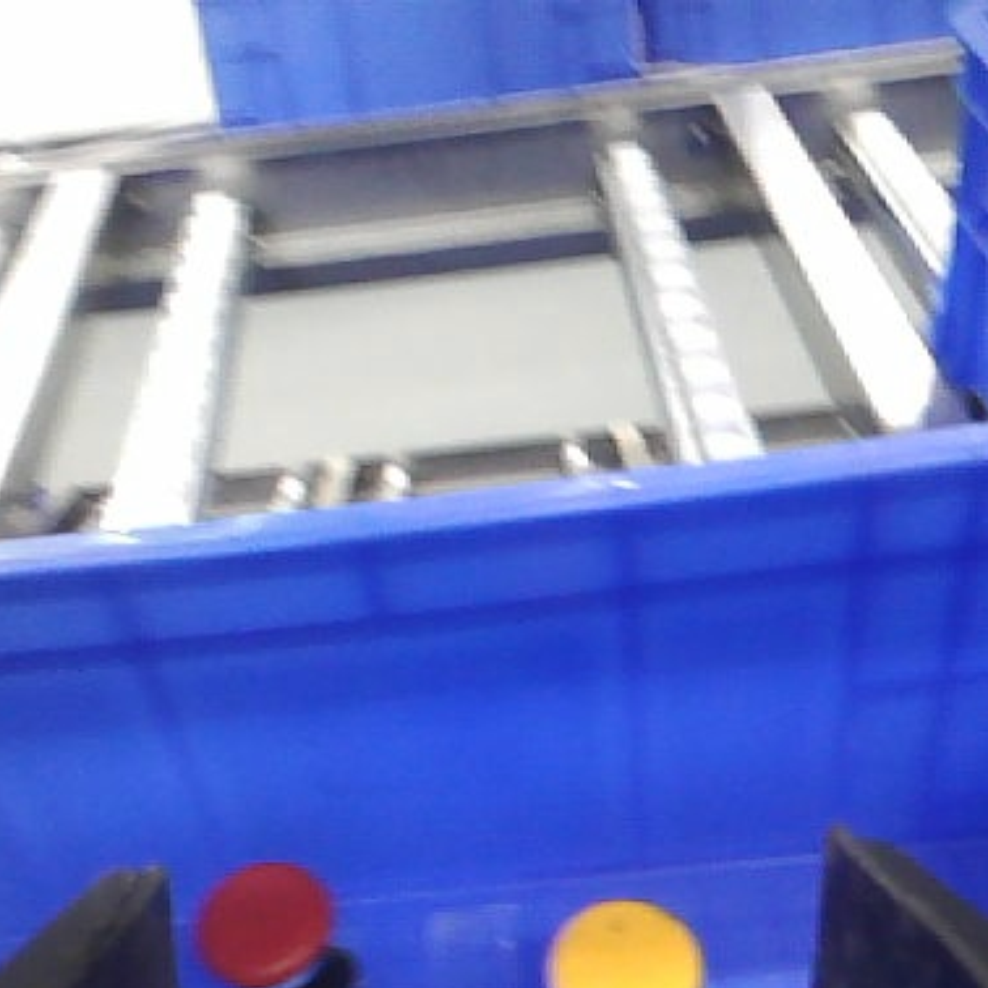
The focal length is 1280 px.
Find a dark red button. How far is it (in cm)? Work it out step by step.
Pixel: (262, 921)
Edge pixels: (216, 974), (314, 876)
Size in pixels = √((314 − 216)² + (974 − 876)²) = 139 px
Real size ≈ 3.7 cm
Distance from the camera = focal length × real size / size in pixels = 1280 × 3.7 / 139 = 34.1 cm
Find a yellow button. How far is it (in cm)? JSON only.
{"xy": [623, 965], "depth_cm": 33.2}
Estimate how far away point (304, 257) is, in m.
0.99
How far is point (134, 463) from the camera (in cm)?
69.5
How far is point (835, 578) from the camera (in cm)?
35.9
